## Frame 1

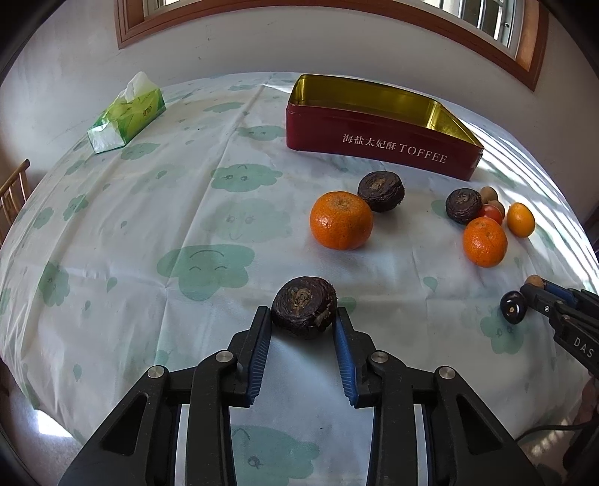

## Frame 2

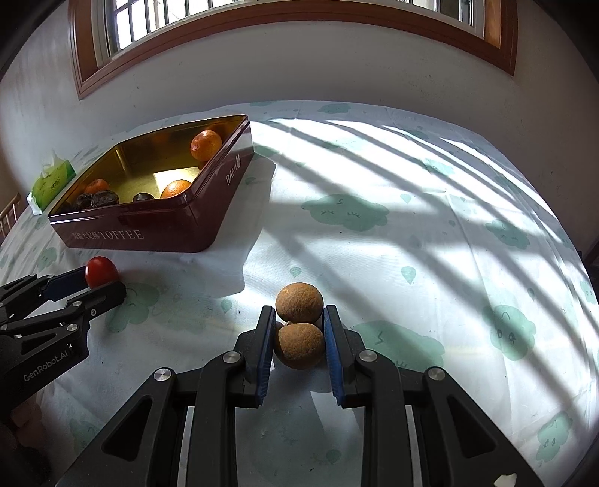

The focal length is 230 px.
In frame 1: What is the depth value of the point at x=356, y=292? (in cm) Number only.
13.9
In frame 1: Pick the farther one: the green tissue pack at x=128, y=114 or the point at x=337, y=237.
green tissue pack at x=128, y=114
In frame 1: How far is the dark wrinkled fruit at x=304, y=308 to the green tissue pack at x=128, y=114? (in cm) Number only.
38.9
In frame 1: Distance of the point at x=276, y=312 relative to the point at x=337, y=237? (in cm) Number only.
5.8
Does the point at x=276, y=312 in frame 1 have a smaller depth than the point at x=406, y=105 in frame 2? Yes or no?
Yes
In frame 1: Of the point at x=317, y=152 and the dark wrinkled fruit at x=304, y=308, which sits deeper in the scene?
point at x=317, y=152
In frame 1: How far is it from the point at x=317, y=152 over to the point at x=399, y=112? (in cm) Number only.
21.3
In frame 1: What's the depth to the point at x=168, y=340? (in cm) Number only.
11.6
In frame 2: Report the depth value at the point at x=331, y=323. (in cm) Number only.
10.2
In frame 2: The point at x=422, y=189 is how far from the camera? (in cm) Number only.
21.0
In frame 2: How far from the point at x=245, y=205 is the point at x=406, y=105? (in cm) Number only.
57.2
